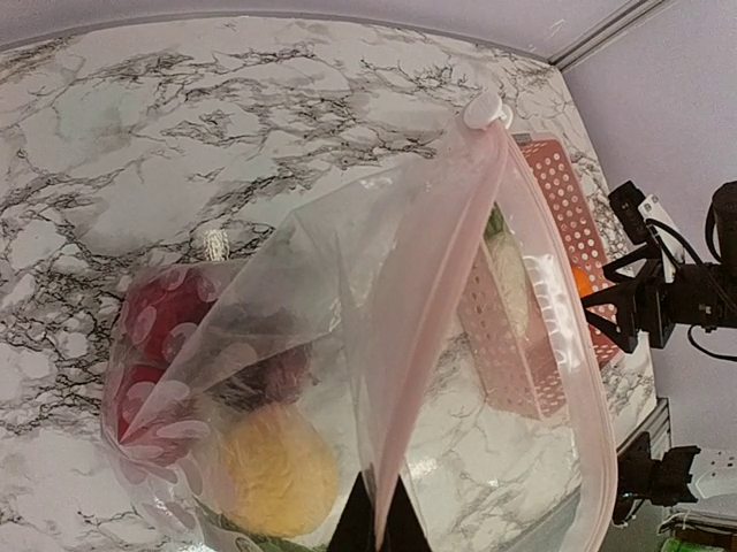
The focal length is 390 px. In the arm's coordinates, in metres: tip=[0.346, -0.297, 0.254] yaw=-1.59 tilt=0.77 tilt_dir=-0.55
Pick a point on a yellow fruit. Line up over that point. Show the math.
Yellow fruit: at (280, 462)
Spot straight below the gripper: (284, 424)
Offset right in the picture ≈ -0.005 m
Offset up in the picture ≈ -0.020 m
Picture right, in the arm's axes = (cos(yaw), sin(yaw)) = (cos(-1.59), sin(-1.59)) = (-0.019, -1.000)
Picture up, in the arm's axes = (-sin(yaw), cos(yaw)) = (1.000, -0.019)
Move = offset right × picture right + offset up × picture up = -0.005 × (-0.019, -1.000) + (-0.020) × (1.000, -0.019) = (-0.020, 0.005) m
New position = tip + move = (0.346, -0.297) + (-0.020, 0.005) = (0.326, -0.292) m
Distance to move = √((-0.020)² + 0.005²) = 0.021 m
Already lined up (within 0.02 m)? 0.021 ≥ 0.02, so no
